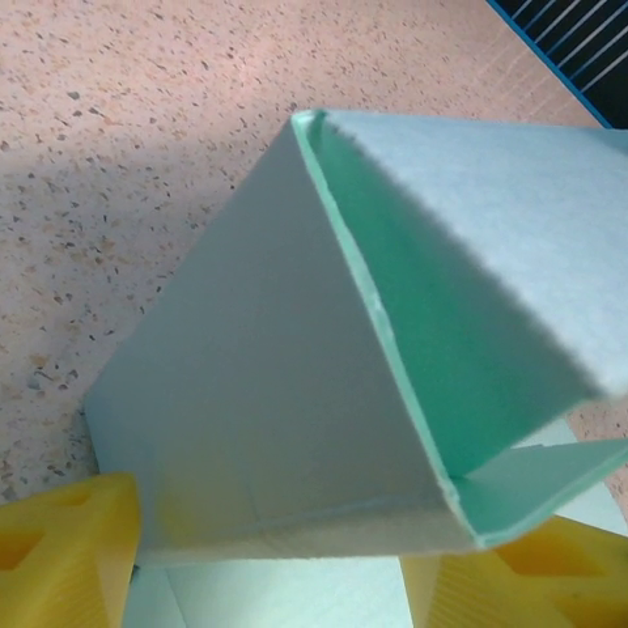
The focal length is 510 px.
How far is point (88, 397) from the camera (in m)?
0.13
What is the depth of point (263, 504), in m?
0.06
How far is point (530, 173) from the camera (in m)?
0.06
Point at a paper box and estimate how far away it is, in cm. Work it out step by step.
Position in the image: (272, 393)
Endpoints: (373, 114), (390, 553)
Span in pixels = sqrt((390 - 373)^2 + (553 - 114)^2) = 439 px
Physical span: about 4.7 cm
Depth = focal length * physical span / span in pixels = 510 * 4.7 / 439 = 5.5 cm
